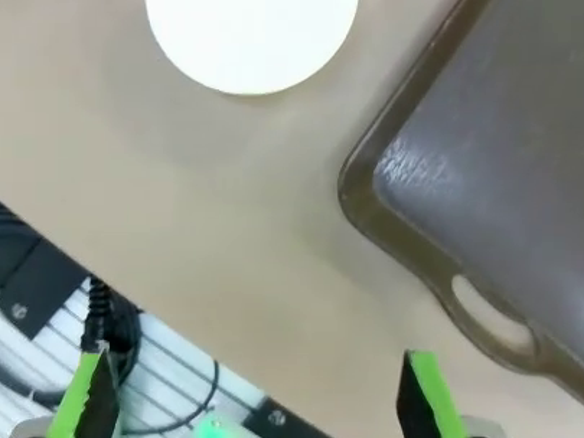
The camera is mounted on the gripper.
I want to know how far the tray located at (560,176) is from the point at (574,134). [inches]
In the real scene, the tray located at (560,176) and the point at (574,134) are separated by 1.2 inches, point to point.

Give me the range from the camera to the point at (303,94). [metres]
Seen from the camera, the point at (303,94) lies at a depth of 0.317 metres.

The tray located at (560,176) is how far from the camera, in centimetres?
The z-distance from the camera to the tray located at (560,176) is 31.7 centimetres.

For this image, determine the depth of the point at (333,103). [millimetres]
Seen from the camera, the point at (333,103) lies at a depth of 318 millimetres.

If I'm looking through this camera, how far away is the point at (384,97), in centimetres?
From the lens, the point at (384,97) is about 31.6 centimetres away.

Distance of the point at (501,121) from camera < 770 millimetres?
Yes.

